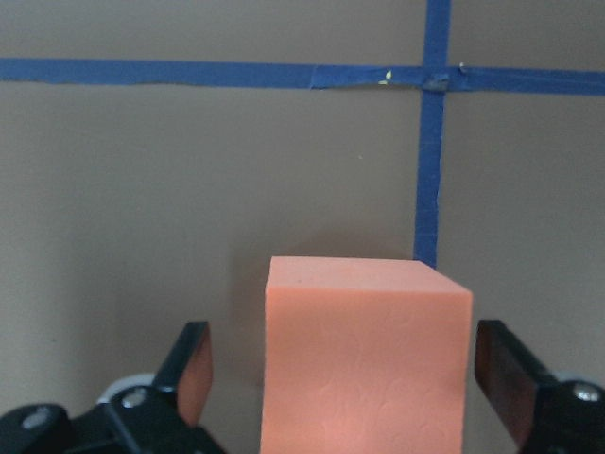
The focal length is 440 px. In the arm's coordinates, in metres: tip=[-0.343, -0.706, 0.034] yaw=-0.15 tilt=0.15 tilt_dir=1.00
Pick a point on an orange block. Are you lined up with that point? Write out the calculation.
Orange block: pixel (369, 335)
Spot straight below the gripper: (342, 332)
Error right in the picture: about 0.005 m
Error up in the picture: about 0.008 m
Picture right, in the arm's axes = (cos(yaw), sin(yaw)) = (cos(-0.15), sin(-0.15)) = (0.989, -0.149)
Picture up, in the arm's axes = (-sin(yaw), cos(yaw)) = (0.149, 0.989)
Move = error right * picture right + error up * picture up = 0.005 * (0.989, -0.149) + 0.008 * (0.149, 0.989) = (0.006, 0.007) m
Target = tip + move = (-0.343, -0.706) + (0.006, 0.007) = (-0.337, -0.699) m
Distance to move = sqrt(0.006^2 + 0.007^2) = 0.009 m
Lined up (within 0.02 m)? 0.009 < 0.02, so yes
